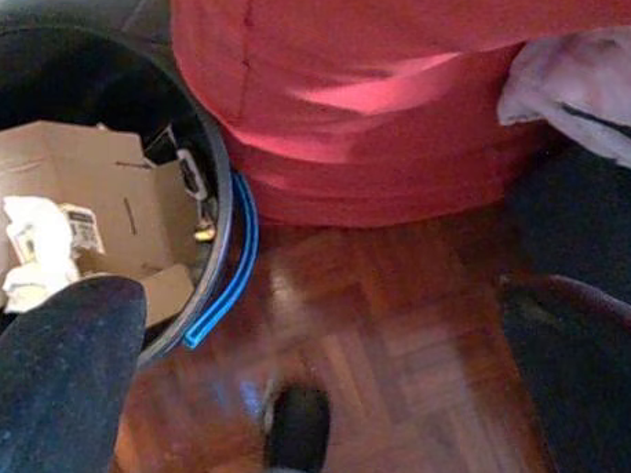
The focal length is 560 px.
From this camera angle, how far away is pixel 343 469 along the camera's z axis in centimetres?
64.0

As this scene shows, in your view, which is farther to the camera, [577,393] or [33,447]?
[577,393]

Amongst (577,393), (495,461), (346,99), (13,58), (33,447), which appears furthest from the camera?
(495,461)

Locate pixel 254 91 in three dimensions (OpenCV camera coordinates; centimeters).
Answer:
(-3.7, -8.6, 33.6)

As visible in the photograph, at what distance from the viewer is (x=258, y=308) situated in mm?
667

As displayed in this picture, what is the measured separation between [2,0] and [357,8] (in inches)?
14.51

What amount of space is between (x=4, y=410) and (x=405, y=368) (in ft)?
2.064

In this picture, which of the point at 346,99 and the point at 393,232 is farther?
the point at 393,232

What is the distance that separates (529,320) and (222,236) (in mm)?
349

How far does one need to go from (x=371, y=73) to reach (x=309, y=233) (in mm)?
415

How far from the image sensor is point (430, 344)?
65.8 centimetres

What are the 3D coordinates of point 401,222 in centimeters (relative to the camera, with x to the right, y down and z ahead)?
(9.9, -1.5, 65.6)

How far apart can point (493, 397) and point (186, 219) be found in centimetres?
40.3

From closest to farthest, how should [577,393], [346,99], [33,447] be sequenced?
[33,447] < [577,393] < [346,99]

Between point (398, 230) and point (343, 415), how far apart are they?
0.747 ft

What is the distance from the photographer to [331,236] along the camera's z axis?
678 millimetres

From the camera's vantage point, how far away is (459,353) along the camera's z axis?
25.77 inches

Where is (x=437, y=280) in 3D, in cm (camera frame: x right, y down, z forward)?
(14.3, 5.3, 66.7)

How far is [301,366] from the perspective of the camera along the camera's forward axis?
2.161 feet

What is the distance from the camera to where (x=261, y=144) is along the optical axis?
43.7cm

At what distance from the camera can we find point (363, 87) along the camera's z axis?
0.318 m

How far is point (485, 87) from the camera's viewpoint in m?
0.398

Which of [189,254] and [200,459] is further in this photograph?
[200,459]
